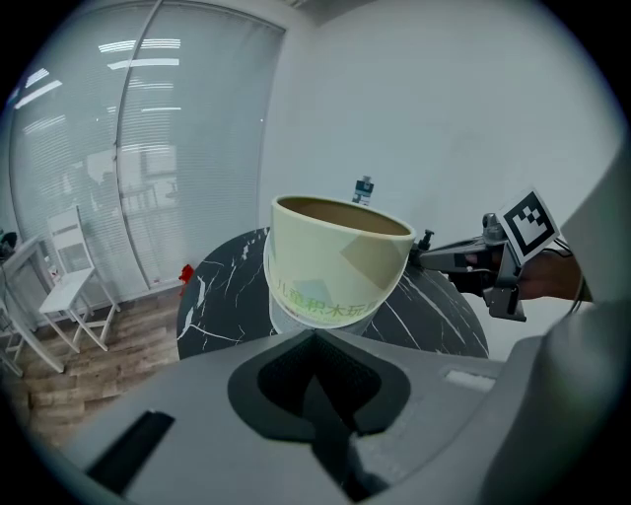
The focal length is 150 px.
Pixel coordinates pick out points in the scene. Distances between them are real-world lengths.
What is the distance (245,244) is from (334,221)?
12.07 inches

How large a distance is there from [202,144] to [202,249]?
0.828 meters

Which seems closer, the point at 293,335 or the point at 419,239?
the point at 293,335

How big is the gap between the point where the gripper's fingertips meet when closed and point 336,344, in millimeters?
30

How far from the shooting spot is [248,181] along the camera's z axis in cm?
113.7

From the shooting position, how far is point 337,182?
912 millimetres

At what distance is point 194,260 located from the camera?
109.2 cm

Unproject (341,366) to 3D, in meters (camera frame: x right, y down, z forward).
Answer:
(0.015, 0.064, 0.072)

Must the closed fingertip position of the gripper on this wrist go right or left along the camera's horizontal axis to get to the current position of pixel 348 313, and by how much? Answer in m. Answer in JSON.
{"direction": "right", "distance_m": 0.026}

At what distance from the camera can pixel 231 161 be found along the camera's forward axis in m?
0.962

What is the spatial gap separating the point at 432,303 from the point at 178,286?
1.654 meters

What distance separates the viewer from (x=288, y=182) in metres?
1.201

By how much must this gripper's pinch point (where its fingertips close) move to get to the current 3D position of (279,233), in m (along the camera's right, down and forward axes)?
(-0.040, -0.072, 0.025)

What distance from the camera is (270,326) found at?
0.220 m

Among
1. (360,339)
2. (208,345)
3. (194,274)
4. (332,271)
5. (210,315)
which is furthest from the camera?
(194,274)

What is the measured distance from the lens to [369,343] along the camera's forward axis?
0.079m

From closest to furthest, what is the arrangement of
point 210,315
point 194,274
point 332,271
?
point 332,271, point 210,315, point 194,274

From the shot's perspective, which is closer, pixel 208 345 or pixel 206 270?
pixel 208 345

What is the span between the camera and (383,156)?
0.676 metres

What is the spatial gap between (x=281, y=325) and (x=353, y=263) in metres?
0.146

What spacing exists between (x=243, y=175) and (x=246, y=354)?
1.348 metres

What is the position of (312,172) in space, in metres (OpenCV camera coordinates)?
(-0.018, -0.601, 1.024)

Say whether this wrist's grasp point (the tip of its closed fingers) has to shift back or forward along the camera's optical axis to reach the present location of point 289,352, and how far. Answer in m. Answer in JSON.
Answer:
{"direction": "back", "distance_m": 0.036}

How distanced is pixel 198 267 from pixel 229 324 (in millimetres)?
189

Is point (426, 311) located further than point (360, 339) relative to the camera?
Yes

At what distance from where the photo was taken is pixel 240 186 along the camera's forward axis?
1.108 m

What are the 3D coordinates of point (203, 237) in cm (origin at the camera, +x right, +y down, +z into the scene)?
(-92.8, -13.2, 107.6)
